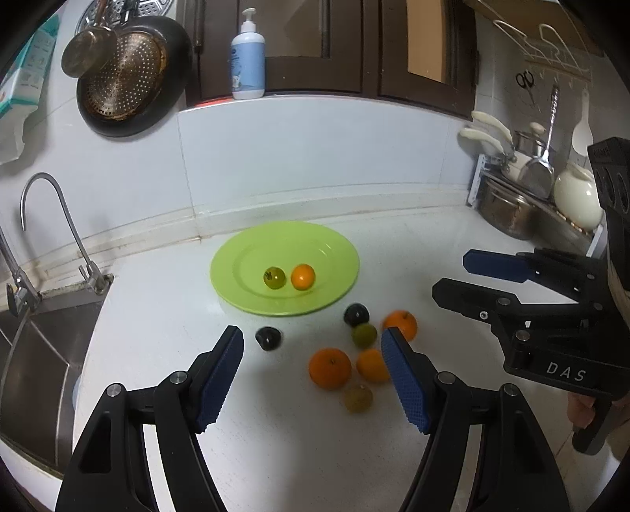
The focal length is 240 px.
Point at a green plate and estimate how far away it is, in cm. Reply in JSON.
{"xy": [239, 265], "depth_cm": 34.8}
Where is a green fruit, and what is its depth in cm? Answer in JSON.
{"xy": [364, 334], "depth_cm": 23.7}
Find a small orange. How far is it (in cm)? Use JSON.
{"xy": [329, 365], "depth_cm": 20.1}
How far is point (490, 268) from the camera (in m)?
0.138
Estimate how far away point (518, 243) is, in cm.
44.4
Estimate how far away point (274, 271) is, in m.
0.304
